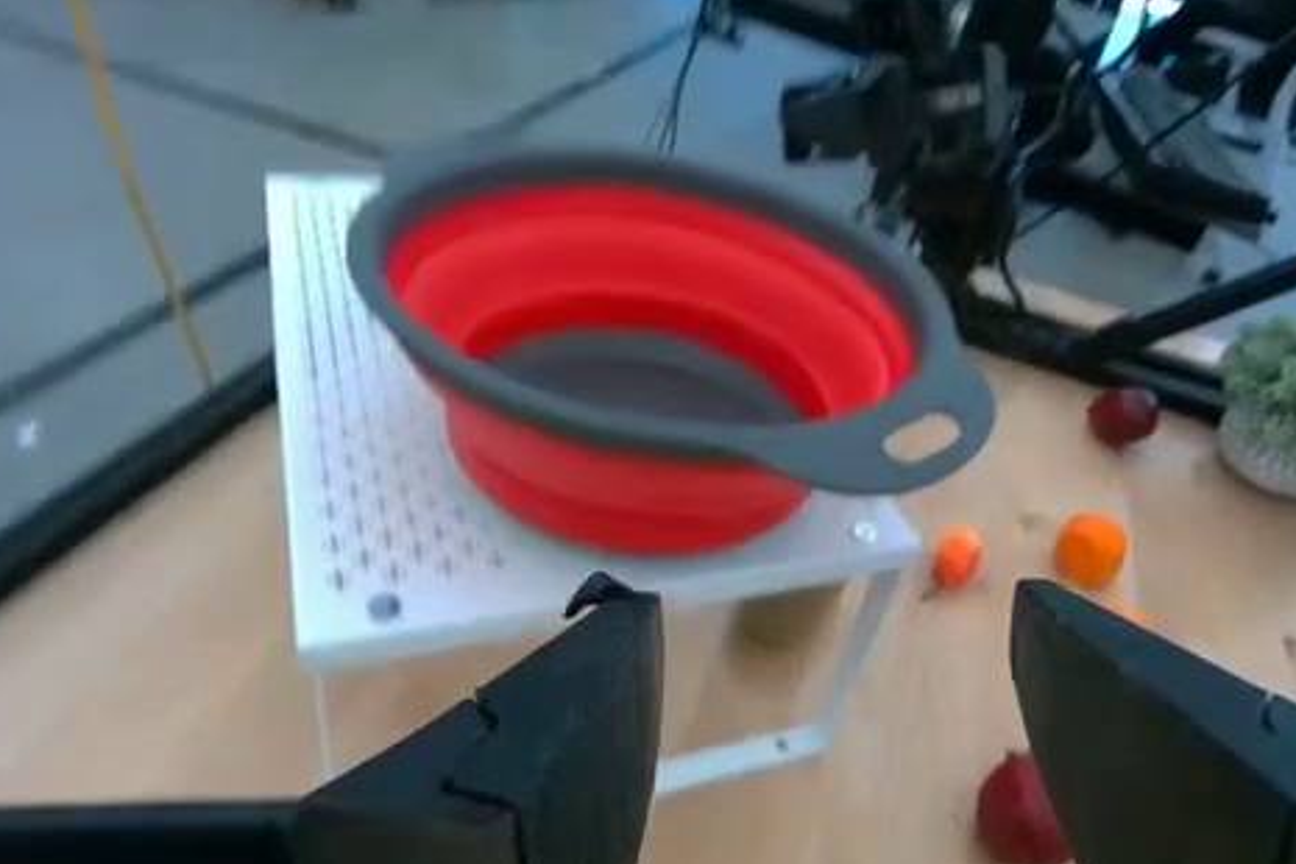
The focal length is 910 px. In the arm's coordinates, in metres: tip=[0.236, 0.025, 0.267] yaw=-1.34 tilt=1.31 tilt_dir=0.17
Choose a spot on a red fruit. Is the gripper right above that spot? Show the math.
Red fruit: pixel (1013, 818)
Where the gripper would land: below the picture
Offset right in the picture ≈ 0.157 m
Offset up in the picture ≈ 0.146 m
Picture right, in the arm's axes = (cos(yaw), sin(yaw)) = (cos(-1.34), sin(-1.34)) = (0.229, -0.973)
Picture up, in the arm's axes = (-sin(yaw), cos(yaw)) = (0.973, 0.229)
Move = offset right × picture right + offset up × picture up = 0.157 × (0.229, -0.973) + 0.146 × (0.973, 0.229) = (0.178, -0.119) m
New position = tip + move = (0.236, 0.025) + (0.178, -0.119) = (0.414, -0.094) m
Length of the move = √(0.178² + (-0.119)²) = 0.214 m
Lined up (within 0.02 m)? 0.214 ≥ 0.02, so no
